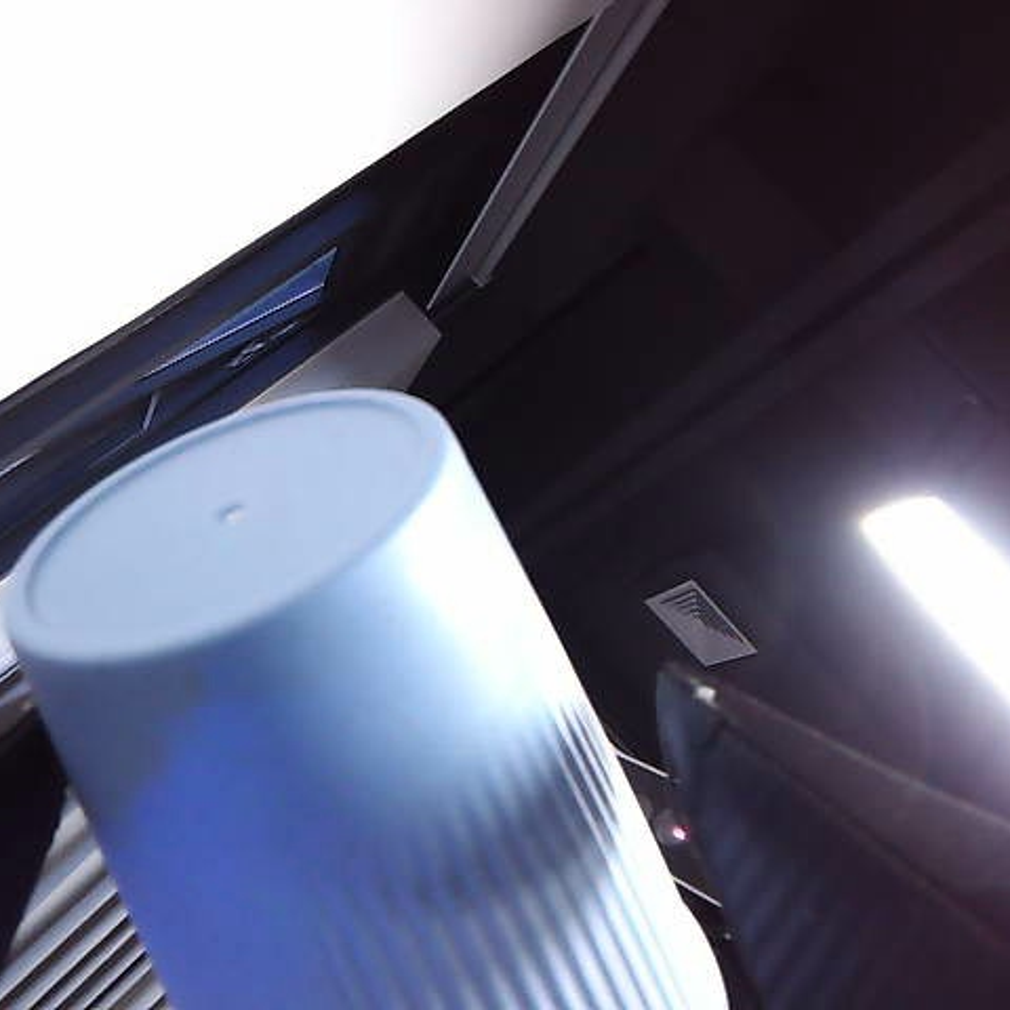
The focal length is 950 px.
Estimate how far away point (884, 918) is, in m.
0.081
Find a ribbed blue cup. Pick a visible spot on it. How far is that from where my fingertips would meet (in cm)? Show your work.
Where the fingertips would meet: pixel (368, 699), depth ≈ 13.3 cm
Ribbed blue cup: pixel (314, 718), depth ≈ 9.3 cm
Ahead = object depth - fingertip depth = 9.3 - 13.3 = -4.0 cm
Right of the fingertips ≈ -0.5 cm
Down from the fingertips ≈ -0.6 cm
Total distance = √(ahead² + right² + down²) = √((-4.0)² + (-0.5)² + (-0.6)²) = 4.1 cm
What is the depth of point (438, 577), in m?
0.097
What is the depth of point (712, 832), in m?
0.109
